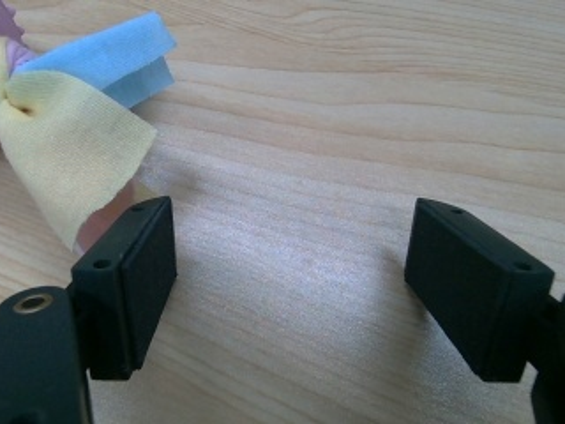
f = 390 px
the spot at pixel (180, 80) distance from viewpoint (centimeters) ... 13.9
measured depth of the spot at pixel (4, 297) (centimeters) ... 9.7
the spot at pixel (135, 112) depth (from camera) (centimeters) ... 13.0
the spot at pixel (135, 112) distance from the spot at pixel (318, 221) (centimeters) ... 7.4
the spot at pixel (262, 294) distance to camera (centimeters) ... 10.2
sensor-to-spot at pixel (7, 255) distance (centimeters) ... 10.3
